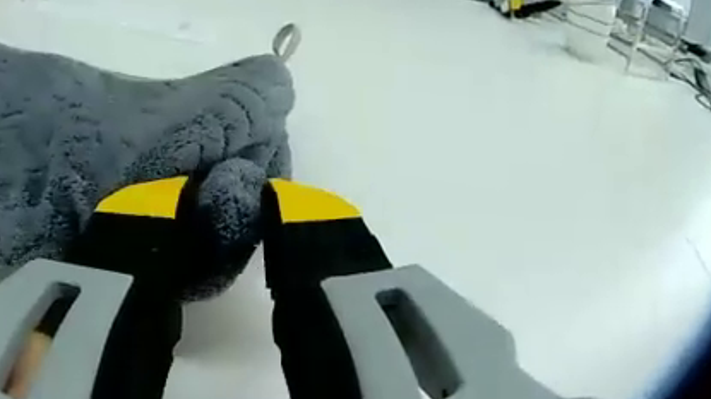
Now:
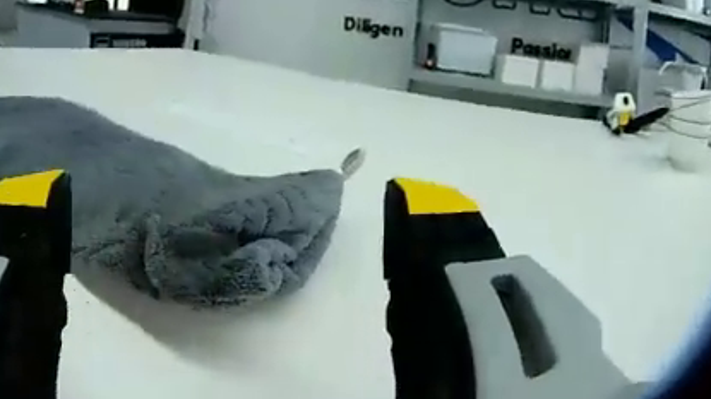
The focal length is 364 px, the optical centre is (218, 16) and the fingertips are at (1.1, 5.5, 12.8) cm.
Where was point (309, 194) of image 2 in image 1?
[264, 92]
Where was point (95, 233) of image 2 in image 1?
[6, 217]
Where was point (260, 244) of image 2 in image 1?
[221, 169]
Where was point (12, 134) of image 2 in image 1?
out of view
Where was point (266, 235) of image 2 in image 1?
[225, 157]
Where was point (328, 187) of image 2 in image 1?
[280, 78]
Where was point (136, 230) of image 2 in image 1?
[55, 206]
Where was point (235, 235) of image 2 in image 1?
[194, 178]
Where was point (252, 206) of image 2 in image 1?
[204, 127]
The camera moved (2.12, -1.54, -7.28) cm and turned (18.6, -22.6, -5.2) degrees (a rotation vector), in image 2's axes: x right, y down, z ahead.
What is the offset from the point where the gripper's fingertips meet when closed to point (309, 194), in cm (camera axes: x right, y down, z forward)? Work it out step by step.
Same point in image 1: (264, 92)
Lens distortion: too large to triangulate
Estimated depth ~ 20.8 cm
Right of the camera ~ 5.8 cm
Down from the camera ~ 11.4 cm
Offset = (right, down, depth) - fingertips = (5.8, 11.4, 20.8) - (1.1, 5.5, 12.8) = (4.7, 5.9, 8.0) cm
Would the fingertips close on that exact spot? no
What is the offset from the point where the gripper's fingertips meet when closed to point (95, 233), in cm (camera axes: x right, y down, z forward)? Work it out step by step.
Same point in image 1: (6, 217)
Lens distortion: too large to triangulate
Estimated depth ~ 17.7 cm
Right of the camera ~ -7.3 cm
Down from the camera ~ 12.8 cm
Offset = (right, down, depth) - fingertips = (-7.3, 12.8, 17.7) - (1.1, 5.5, 12.8) = (-8.4, 7.3, 4.9) cm
Would the fingertips close on that exact spot? no
